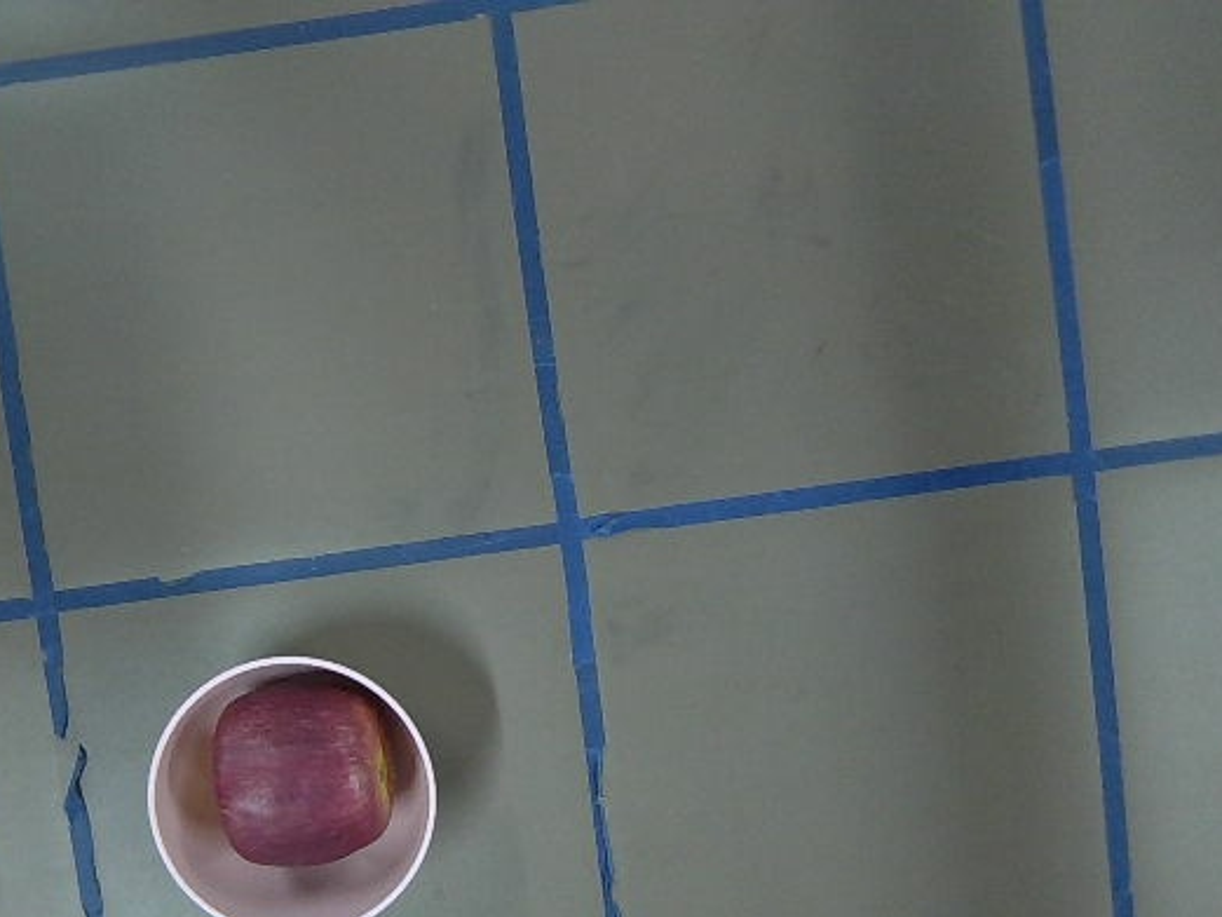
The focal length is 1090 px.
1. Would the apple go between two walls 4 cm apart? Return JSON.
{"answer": false}
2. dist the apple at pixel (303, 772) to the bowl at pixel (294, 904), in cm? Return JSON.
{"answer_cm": 7.1}
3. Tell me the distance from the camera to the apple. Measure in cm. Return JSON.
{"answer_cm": 46.2}
